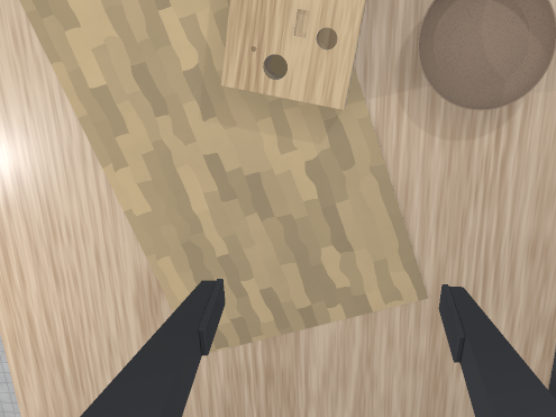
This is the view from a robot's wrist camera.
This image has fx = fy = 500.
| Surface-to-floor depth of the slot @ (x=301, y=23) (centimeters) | 0.3 |
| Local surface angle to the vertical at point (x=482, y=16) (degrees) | 90 |
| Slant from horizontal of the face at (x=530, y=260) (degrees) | 0 |
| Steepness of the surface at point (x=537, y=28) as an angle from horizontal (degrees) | 43 |
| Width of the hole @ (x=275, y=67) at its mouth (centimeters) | 2.1 |
